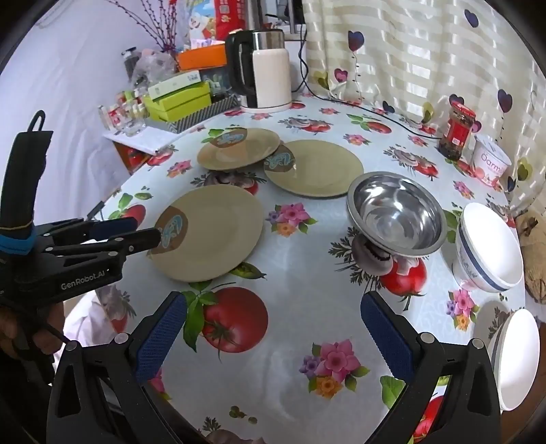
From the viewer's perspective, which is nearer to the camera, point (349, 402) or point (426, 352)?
point (426, 352)

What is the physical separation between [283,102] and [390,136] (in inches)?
11.16

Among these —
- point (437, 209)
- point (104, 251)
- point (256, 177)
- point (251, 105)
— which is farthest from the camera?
point (251, 105)

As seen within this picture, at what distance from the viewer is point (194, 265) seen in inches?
8.72

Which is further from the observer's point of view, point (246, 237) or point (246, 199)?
point (246, 199)

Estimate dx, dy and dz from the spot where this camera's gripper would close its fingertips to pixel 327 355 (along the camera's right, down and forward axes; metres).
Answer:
(0.048, 0.072, 0.029)

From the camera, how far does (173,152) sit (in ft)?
1.33

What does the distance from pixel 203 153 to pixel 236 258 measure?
0.773 feet

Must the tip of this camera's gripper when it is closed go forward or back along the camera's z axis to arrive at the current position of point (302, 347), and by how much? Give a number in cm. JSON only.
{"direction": "forward", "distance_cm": 3.7}

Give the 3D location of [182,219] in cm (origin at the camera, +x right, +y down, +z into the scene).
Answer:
(-12.3, -1.8, 26.7)

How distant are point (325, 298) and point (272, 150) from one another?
0.24m

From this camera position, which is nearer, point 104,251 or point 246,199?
point 104,251

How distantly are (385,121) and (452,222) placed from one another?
0.36 m

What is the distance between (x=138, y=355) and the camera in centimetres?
5.4

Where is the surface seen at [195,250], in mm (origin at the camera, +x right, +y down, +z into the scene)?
(-91, 21, 236)

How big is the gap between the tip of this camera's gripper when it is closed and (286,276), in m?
0.08

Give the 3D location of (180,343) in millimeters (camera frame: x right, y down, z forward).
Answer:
(-91, 110, 173)

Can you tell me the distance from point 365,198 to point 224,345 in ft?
0.75

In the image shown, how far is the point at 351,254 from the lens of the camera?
0.716ft

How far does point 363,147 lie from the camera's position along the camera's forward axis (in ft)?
1.16

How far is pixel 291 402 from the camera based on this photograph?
0.13 m

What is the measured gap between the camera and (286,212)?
264mm

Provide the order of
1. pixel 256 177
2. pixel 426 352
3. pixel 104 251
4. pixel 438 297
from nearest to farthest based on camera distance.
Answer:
1. pixel 426 352
2. pixel 104 251
3. pixel 438 297
4. pixel 256 177

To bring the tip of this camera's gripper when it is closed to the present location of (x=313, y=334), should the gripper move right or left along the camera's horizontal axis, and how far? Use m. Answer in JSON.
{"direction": "right", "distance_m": 0.036}

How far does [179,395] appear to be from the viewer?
0.454 feet

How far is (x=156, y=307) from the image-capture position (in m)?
0.20

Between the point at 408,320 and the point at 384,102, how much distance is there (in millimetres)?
588
